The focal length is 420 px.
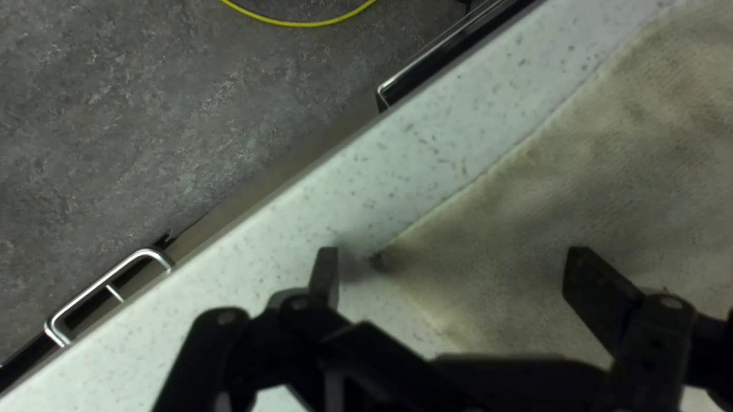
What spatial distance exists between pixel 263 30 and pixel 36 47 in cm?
54.9

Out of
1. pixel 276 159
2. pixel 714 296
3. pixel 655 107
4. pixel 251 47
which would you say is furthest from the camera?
pixel 276 159

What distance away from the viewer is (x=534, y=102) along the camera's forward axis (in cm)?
15.0

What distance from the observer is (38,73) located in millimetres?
1030

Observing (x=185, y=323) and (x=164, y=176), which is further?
(x=164, y=176)

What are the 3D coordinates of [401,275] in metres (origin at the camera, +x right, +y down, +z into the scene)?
(0.013, 0.028, 0.170)

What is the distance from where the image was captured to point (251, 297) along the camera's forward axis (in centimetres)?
17.6

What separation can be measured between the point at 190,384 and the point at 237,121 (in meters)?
1.054

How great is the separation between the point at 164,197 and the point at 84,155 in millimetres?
221

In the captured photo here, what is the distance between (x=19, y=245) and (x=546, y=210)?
57.39 inches

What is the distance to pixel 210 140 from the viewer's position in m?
1.081

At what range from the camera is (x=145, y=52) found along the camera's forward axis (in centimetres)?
101.3

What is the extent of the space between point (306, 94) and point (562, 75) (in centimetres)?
95.4

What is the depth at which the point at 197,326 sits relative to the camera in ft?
0.344

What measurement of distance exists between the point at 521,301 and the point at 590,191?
5.1cm

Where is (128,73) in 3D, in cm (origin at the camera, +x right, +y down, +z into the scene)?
(-58.6, -32.5, 102.9)

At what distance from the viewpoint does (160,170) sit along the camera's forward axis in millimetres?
1106

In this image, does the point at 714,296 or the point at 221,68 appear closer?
the point at 714,296

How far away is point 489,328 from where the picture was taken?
0.576 ft

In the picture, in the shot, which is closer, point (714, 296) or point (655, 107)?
point (655, 107)

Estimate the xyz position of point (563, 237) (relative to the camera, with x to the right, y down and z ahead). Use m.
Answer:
(0.075, 0.012, 0.163)

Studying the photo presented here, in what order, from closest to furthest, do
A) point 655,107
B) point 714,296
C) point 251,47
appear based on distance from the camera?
1. point 655,107
2. point 714,296
3. point 251,47

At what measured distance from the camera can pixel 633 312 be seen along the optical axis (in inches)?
4.71
